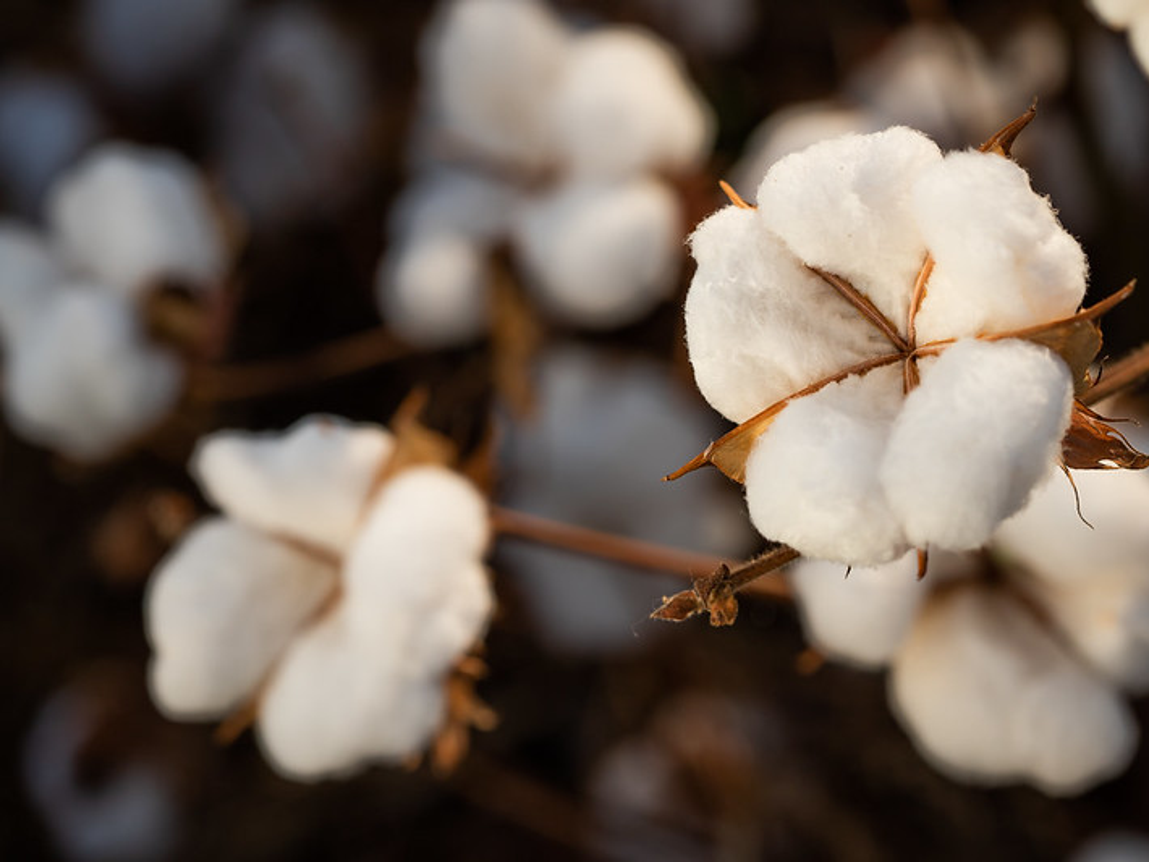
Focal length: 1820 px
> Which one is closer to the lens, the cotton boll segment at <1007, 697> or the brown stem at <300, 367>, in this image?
The cotton boll segment is closest.
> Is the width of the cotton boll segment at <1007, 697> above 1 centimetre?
yes
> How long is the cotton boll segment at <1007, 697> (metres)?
It comes to about 0.042 metres.
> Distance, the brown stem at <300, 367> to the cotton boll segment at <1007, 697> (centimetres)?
It comes to 20.7 centimetres.
